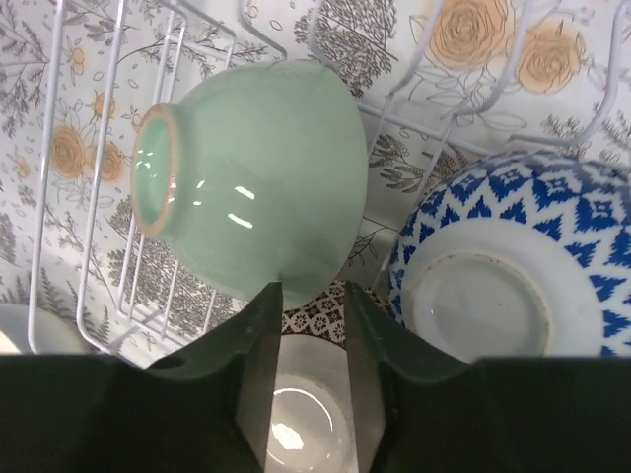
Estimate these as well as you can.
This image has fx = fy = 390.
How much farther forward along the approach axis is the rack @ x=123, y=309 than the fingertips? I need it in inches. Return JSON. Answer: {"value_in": 3.0}
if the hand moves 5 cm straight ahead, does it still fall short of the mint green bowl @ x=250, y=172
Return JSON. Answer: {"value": false}
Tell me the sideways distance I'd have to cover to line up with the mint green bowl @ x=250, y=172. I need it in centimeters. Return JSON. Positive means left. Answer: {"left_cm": 2.1}
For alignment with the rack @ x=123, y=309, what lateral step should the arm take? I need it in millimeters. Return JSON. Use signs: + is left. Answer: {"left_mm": 156}
